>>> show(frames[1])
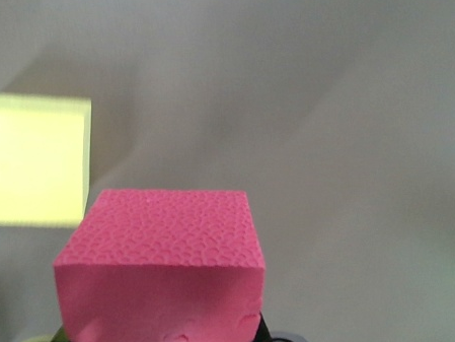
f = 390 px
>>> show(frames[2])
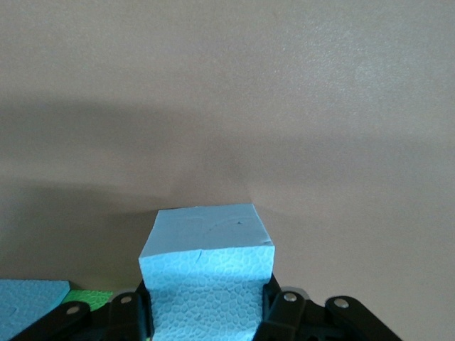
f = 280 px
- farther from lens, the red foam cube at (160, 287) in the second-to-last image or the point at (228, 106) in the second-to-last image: the point at (228, 106) in the second-to-last image
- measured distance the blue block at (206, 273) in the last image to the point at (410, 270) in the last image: 16.5 centimetres
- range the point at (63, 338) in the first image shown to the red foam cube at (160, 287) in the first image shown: 3.7 centimetres
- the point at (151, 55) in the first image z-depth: 25.4 centimetres
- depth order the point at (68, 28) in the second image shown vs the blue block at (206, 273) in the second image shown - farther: the point at (68, 28) in the second image shown
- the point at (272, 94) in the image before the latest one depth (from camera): 28.3 centimetres
